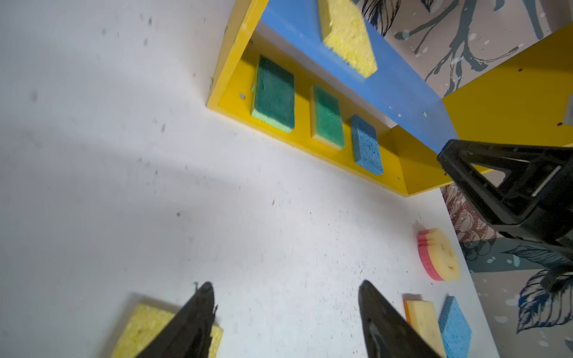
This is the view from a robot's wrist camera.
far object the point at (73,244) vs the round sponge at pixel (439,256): round sponge at pixel (439,256)
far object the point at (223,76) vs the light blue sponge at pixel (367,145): light blue sponge at pixel (367,145)
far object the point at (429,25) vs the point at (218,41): point at (429,25)
